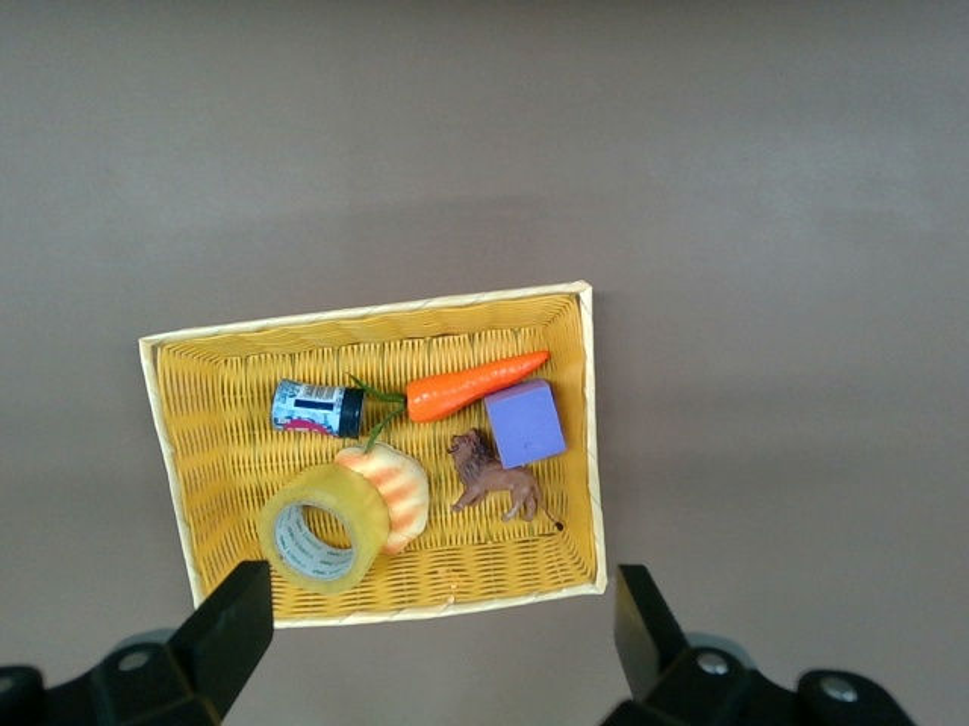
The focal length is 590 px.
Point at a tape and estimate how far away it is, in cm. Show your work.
Pixel: (324, 567)
Edge pixels: (281, 574), (371, 484)
Apparent size = √((371 − 281)² + (574 − 484)²) = 127 px
Real size ≈ 12.1 cm
Distance = focal length × real size ÷ apparent size = 590 × 12.1 ÷ 127 = 56.2 cm
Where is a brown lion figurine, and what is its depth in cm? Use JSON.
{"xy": [482, 475], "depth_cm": 55.3}
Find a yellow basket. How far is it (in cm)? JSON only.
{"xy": [209, 377], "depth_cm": 55.6}
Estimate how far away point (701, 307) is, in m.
0.569
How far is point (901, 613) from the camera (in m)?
0.620
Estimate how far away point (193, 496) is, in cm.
53.0
